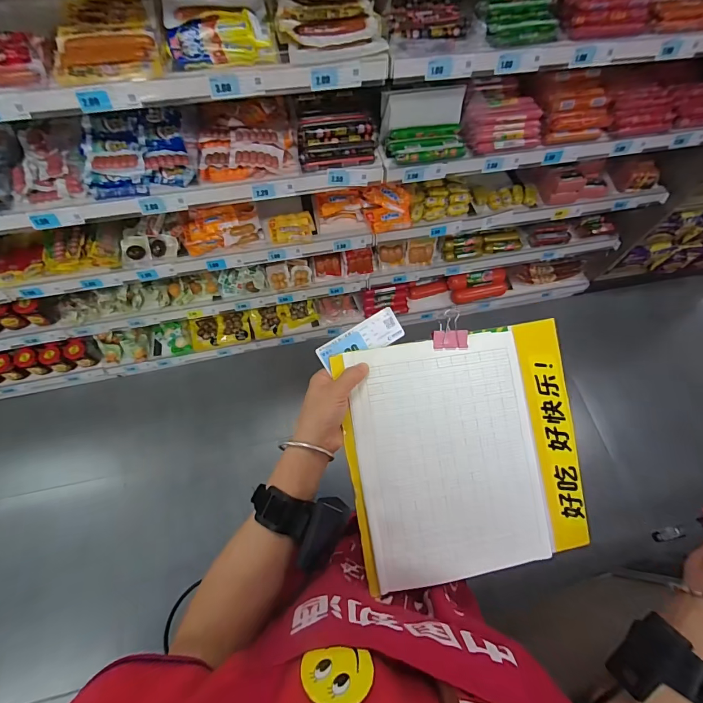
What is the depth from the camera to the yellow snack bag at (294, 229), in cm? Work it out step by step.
Edge pixels: (267, 232), (314, 224)
Actual size across the view ≈ 14.0 cm
Apparent size = √((314 - 267)² + (232 - 224)²) = 48 px
Focal length ≈ 370 px
Distance = focal length · actual size / apparent size = 370 · 14.0 / 48 = 107.9 cm
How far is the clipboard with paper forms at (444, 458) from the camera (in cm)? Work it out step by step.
Edge pixels: (441, 332), (483, 575)
Actual size across the view ≈ 28.0 cm
Apparent size = √((483 - 441)² + (575 - 332)²) = 247 px
Distance = focal length · actual size / apparent size = 370 · 28.0 / 247 = 41.9 cm
